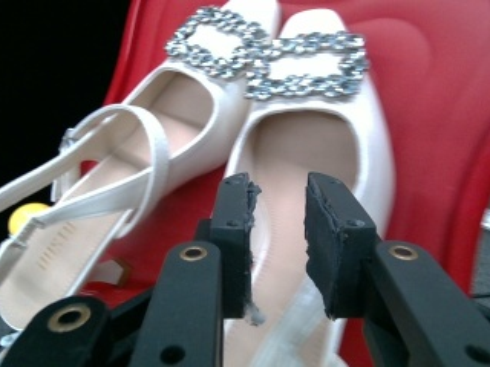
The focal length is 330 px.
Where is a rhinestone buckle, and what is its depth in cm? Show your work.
Position in the image: (343, 43)
Edge pixels: (252, 67), (368, 63)
Span in the image = sqrt((368 - 252)^2 + (67 - 63)^2) = 116 px
Actual span: about 6.0 cm
Depth = focal length * actual span / span in the image = 330 * 6.0 / 116 = 17.1 cm
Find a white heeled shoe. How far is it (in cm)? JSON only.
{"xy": [314, 126], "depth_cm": 18.5}
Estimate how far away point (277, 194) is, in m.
0.200
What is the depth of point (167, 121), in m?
0.224
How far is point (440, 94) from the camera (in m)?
0.170
